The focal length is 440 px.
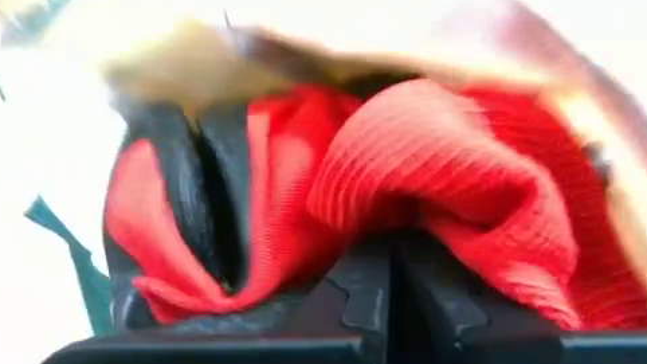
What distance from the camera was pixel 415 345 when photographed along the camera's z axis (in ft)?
0.262

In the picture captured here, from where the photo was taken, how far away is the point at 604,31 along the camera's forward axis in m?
0.190

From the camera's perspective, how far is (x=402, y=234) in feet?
0.319

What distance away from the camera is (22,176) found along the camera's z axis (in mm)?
319

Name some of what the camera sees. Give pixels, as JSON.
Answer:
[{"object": "glove", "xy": [444, 224]}]

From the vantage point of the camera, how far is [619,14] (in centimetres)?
18.9

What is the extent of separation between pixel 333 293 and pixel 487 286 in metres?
0.025

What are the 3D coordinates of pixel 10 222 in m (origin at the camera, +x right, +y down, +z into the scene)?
(-0.218, 0.028, 0.318)

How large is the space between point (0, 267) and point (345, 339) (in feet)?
1.182

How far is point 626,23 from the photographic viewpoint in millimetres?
187

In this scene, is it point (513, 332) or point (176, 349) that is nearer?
point (176, 349)

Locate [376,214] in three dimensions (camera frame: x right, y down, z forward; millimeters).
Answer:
(13, 8, 105)

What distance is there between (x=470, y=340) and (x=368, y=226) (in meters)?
0.052

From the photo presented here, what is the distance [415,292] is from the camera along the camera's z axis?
7.8 centimetres

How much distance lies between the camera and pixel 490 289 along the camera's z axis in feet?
0.226
